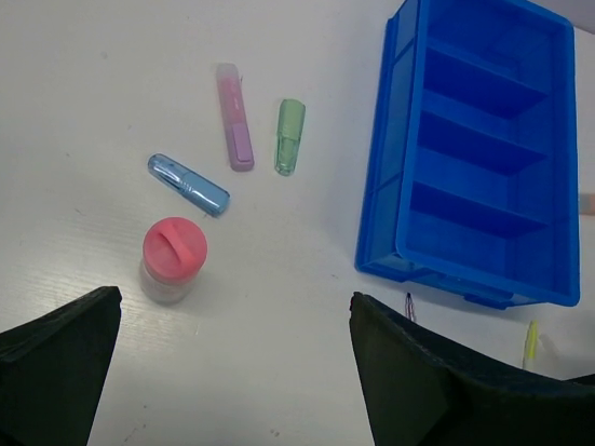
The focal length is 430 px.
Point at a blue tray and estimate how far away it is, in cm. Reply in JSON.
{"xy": [471, 207], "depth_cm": 43.5}
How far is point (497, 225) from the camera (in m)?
0.459
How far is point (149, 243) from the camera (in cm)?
26.9
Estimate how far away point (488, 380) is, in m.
0.071
